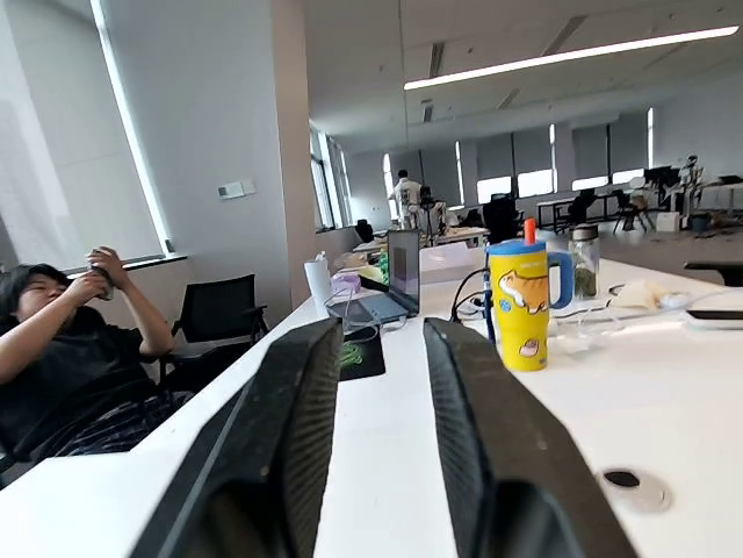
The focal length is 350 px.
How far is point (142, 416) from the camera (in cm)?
96.0
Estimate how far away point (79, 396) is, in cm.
99.1
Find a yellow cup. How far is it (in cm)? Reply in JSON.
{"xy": [524, 297], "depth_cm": 53.7}
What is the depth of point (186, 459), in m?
0.06
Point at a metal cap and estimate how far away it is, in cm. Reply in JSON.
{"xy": [628, 484], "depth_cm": 32.5}
